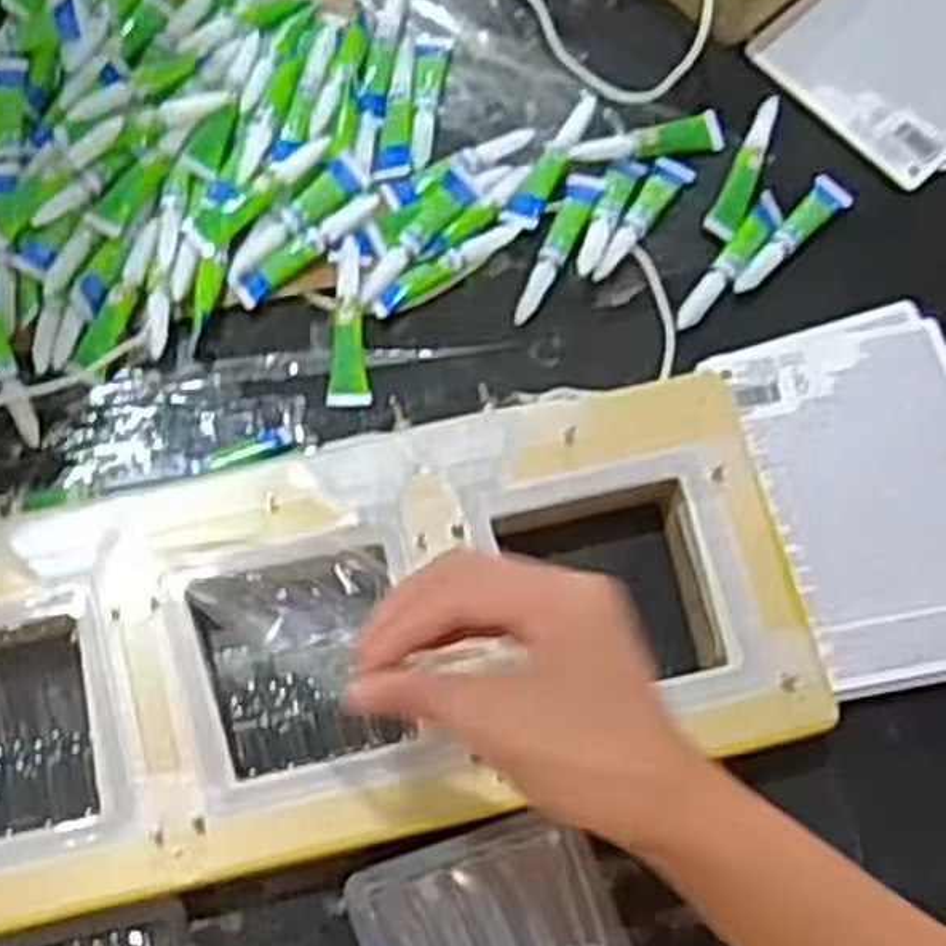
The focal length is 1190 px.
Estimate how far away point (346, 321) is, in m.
0.571
